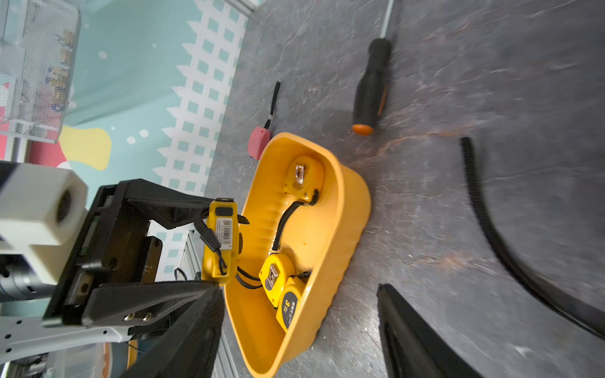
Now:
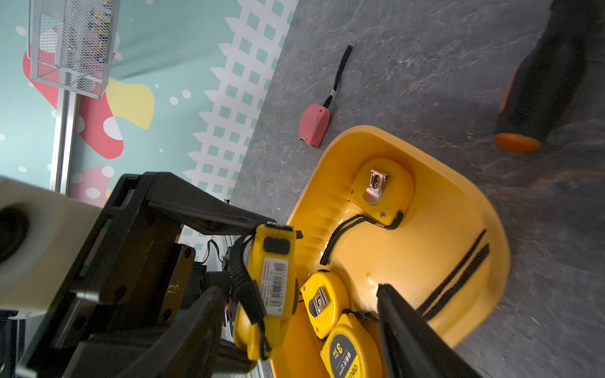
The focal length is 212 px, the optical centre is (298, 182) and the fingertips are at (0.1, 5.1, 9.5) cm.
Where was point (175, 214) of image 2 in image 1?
[147, 208]
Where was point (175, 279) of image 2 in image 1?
[149, 262]
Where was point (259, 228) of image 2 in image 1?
[211, 203]
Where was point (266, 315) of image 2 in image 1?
[221, 247]
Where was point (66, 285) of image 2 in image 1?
[71, 262]
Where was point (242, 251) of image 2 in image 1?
[202, 219]
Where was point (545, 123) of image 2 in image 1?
[369, 116]
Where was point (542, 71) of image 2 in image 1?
[364, 89]
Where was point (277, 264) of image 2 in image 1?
[225, 221]
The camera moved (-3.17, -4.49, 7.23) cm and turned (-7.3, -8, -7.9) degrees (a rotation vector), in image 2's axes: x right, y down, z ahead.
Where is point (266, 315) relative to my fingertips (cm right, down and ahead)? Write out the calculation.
Same point in image 1: (221, 247)
Lens distortion: small
Without the rotation = (221, 247) rotated by (7.3, 8, 7.9) degrees = (249, 208)
Shift in y = 208 - 315 = -107 px
Pixels from centre = 208 - 182 = 26 px
Depth = (focal length * move down - pixels from centre * move ahead) / shift = (212 * (-4.49) - 26 * 7.23) / (-107) = (-951.88 - 187.98) / (-107) = -1139.86 / (-107) = 10.7 cm
Right of the camera: about -1.6 cm
Down from the camera: about 6.3 cm
Offset = (right, down, depth) - fingertips = (-1.6, 6.3, 10.7) - (0.1, 5.1, 9.5) = (-1.7, 1.2, 1.2) cm
Is that point where the fingertips would close? maybe
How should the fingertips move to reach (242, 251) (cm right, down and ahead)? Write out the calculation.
Same point in image 1: (202, 219)
Lens distortion: small
Without the rotation = (202, 219) rotated by (7.3, 8, 7.9) degrees = (234, 180)
Shift in y = 180 - 251 = -71 px
Pixels from centre = 180 - 182 = -2 px
Depth = (focal length * move down - pixels from centre * move ahead) / shift = (212 * (-4.49) - (-2) * 7.23) / (-71) = (-951.88 - (-14.46)) / (-71) = -937.42 / (-71) = 13.2 cm
Right of the camera: about -3.5 cm
Down from the camera: about 4.0 cm
Offset = (right, down, depth) - fingertips = (-3.5, 4.0, 13.2) - (0.1, 5.1, 9.5) = (-3.6, -1.1, 3.7) cm
Is that point where the fingertips would close? no
